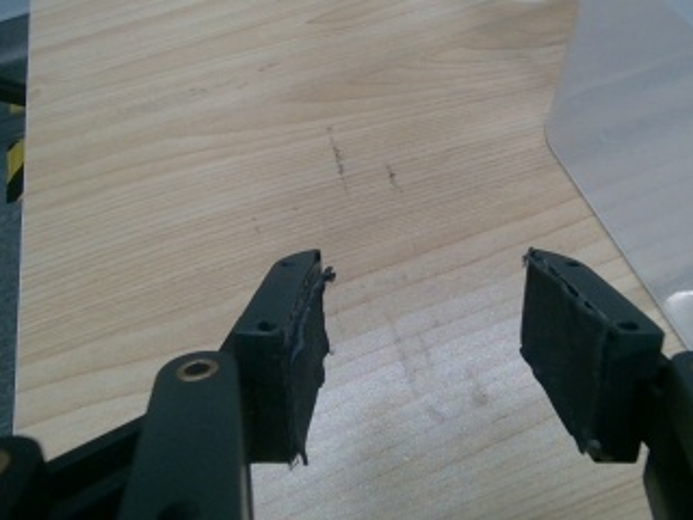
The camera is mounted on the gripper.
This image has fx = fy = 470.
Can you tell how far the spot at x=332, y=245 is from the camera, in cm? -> 20.0
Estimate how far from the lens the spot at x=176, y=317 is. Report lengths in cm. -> 19.6
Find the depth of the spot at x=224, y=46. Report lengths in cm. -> 26.7
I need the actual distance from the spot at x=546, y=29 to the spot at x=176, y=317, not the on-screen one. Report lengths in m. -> 0.230
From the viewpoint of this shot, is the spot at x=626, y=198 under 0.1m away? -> nope
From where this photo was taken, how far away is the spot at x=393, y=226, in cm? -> 19.9
